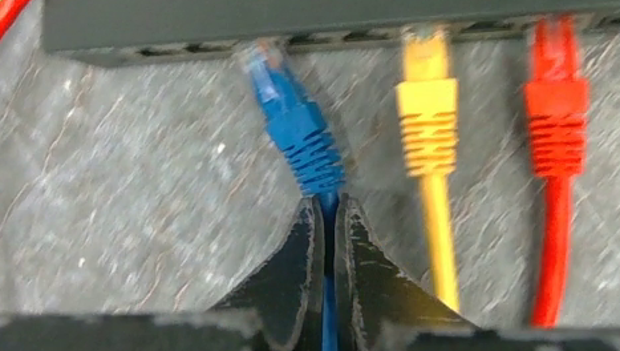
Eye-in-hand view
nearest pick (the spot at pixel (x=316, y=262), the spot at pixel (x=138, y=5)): spot at pixel (x=316, y=262)
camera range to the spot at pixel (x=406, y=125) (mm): 131
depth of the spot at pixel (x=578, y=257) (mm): 136
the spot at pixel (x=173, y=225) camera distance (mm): 172
